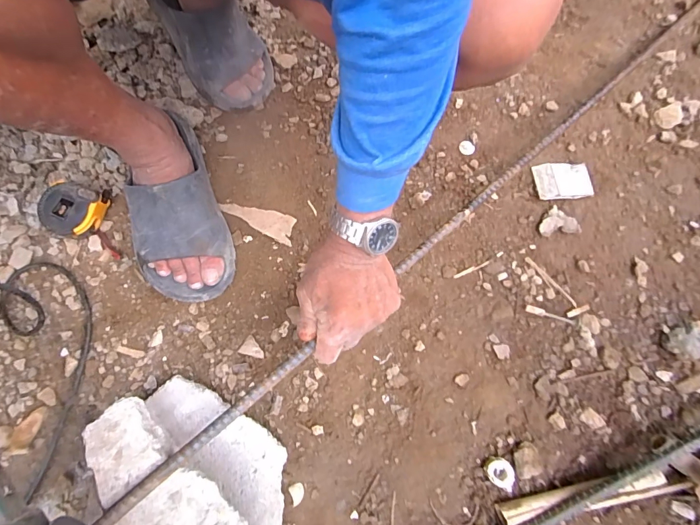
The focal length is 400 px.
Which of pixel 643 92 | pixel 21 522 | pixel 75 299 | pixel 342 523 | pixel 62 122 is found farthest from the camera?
pixel 643 92

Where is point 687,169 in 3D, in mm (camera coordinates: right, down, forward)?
(459, -128, 606)

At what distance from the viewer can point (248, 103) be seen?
1.834 feet

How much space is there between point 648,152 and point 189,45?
2.176 ft

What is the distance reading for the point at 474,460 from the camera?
0.443 metres

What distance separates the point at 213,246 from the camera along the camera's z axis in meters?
0.461

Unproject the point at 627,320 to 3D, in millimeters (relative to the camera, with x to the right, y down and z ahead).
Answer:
(329, 69, 521)

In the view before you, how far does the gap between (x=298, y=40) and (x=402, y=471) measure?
62.2cm

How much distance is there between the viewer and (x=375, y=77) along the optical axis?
0.282 metres

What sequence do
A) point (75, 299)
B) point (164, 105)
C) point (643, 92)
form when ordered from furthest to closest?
point (643, 92), point (164, 105), point (75, 299)

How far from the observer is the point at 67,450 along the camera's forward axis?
0.416 metres

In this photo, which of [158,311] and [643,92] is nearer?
[158,311]

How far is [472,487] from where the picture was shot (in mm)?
435

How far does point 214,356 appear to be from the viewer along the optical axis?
1.509ft

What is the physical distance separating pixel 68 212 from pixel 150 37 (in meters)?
0.326

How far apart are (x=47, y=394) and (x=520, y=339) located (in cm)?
56.1

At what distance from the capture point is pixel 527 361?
485 mm

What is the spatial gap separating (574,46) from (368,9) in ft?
1.868

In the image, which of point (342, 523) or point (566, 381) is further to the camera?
point (566, 381)

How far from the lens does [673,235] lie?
563 millimetres

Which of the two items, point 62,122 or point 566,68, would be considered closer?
point 62,122

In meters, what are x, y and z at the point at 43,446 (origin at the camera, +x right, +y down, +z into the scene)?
(-0.350, 0.210, 0.414)

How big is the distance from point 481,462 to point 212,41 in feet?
1.989
